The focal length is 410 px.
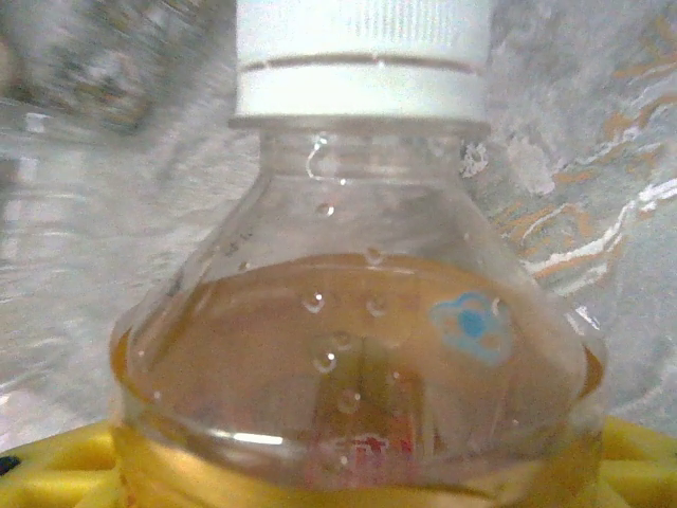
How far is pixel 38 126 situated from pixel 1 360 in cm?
9.1

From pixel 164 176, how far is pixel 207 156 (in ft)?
0.05

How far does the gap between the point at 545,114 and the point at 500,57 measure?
0.73 inches

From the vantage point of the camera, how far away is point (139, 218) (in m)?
0.13

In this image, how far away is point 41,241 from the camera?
142mm

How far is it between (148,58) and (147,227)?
0.167 ft

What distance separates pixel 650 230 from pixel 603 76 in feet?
0.14

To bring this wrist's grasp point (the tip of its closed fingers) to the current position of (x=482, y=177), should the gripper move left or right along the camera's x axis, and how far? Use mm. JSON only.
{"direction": "right", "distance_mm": 38}

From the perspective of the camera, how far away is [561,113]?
0.343 ft

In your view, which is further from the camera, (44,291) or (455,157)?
(44,291)

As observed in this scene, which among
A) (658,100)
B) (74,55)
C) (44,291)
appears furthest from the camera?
(44,291)

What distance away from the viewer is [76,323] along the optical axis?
147mm

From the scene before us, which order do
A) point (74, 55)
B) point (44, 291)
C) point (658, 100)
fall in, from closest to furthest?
point (658, 100) → point (74, 55) → point (44, 291)

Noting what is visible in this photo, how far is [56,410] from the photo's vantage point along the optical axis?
157mm

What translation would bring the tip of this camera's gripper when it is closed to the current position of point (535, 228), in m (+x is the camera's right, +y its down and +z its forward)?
(0.052, -0.043, 0.018)

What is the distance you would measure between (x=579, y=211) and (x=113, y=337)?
0.491 ft

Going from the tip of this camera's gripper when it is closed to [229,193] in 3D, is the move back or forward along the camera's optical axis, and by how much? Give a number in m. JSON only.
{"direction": "forward", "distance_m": 0.032}

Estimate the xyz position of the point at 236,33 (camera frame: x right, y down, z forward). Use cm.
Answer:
(-2.9, -6.2, 11.5)

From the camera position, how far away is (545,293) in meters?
0.11

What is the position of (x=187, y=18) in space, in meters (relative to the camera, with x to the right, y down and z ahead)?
(-0.043, -0.067, 0.116)

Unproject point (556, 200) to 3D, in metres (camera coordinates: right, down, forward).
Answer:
(0.058, -0.014, 0.109)

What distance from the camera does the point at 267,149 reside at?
117mm

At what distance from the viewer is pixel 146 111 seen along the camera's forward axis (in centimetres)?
12.5

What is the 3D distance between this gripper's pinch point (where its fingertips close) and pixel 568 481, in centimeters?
4.8

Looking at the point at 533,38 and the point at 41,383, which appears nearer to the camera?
the point at 533,38

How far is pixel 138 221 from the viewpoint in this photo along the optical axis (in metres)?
0.13
